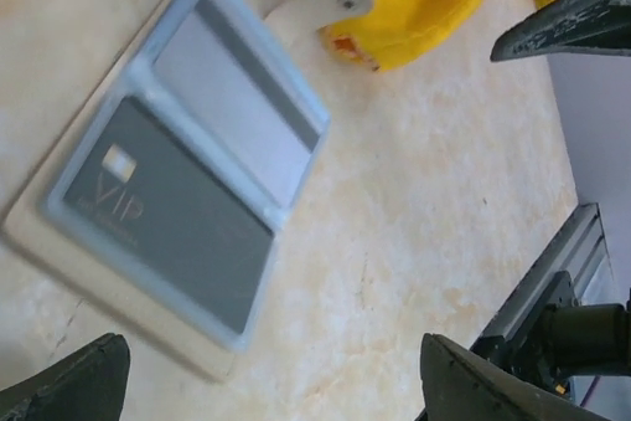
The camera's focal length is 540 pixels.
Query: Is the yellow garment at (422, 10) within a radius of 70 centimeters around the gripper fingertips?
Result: yes
